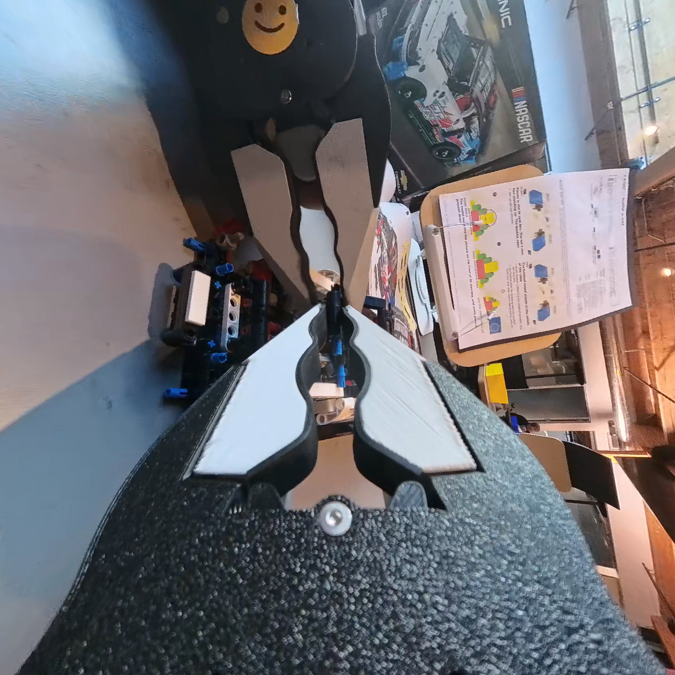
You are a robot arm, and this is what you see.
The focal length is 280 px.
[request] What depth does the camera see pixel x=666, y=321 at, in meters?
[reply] 4.910 meters
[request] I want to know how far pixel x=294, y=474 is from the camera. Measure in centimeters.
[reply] 7.0 centimeters
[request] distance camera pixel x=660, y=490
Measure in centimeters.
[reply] 452.9 centimeters
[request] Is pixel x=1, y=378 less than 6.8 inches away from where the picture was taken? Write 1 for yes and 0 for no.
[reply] 1
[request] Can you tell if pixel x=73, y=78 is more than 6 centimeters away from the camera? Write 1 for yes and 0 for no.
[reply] 1
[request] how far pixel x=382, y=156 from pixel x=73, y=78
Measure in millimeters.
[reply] 138 millimeters
